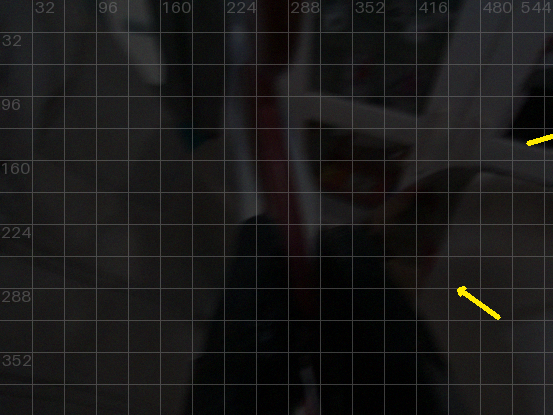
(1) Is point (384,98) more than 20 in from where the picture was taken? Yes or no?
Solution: Yes.
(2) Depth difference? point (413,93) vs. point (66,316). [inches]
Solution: 20.1 in.
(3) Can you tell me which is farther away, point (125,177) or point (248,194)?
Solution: Point (125,177).
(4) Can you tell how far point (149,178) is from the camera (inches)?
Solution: 10.7 in.
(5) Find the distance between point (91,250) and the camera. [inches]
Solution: 8.6 in.
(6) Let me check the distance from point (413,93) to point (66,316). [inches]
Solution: 27.7 in.
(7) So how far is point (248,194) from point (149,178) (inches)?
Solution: 7.0 in.
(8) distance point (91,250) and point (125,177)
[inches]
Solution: 2.3 in.
